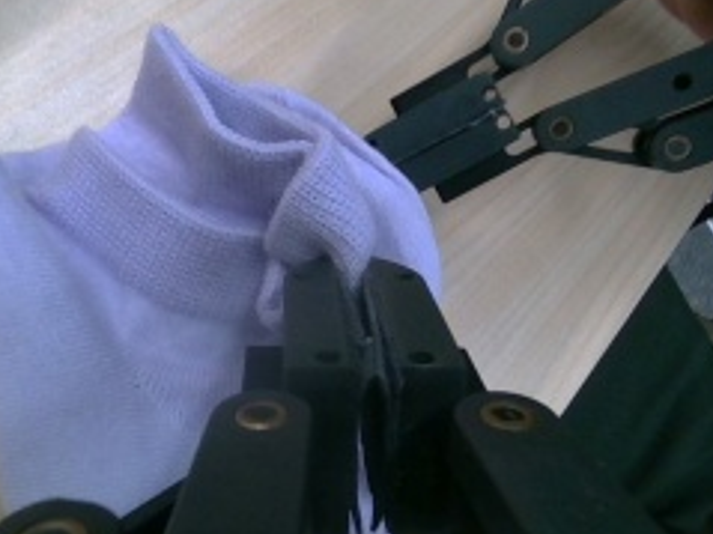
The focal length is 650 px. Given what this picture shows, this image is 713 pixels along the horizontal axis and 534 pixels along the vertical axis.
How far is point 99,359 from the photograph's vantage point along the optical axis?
0.105 meters

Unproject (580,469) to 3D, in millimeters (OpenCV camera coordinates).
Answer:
(21, 19, 63)

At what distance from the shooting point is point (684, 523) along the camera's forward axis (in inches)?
11.67

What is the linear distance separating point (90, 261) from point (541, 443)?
8.1 centimetres

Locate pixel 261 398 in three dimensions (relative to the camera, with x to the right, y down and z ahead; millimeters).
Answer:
(-10, 14, 69)

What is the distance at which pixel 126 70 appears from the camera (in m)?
0.141

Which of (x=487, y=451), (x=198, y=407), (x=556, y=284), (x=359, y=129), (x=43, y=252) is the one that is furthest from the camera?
(x=556, y=284)

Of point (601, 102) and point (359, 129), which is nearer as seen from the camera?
point (601, 102)

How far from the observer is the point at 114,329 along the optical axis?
0.112m

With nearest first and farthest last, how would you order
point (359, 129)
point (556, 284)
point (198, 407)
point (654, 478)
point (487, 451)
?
point (487, 451) < point (198, 407) < point (359, 129) < point (556, 284) < point (654, 478)

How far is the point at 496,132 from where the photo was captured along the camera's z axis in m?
0.143

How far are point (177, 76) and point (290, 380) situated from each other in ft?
0.179

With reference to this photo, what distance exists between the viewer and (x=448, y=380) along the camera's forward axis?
3.02 inches

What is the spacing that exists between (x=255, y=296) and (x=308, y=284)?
0.079 ft

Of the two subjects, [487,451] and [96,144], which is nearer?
[487,451]

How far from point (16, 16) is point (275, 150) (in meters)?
0.075

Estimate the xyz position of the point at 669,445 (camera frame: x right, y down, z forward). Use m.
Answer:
(0.136, 0.079, 0.298)

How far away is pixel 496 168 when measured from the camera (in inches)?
5.78

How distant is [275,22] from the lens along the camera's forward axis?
0.162 m

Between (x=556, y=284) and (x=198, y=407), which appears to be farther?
(x=556, y=284)

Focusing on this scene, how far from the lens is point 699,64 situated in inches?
5.14

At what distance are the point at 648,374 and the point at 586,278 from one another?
0.113 m
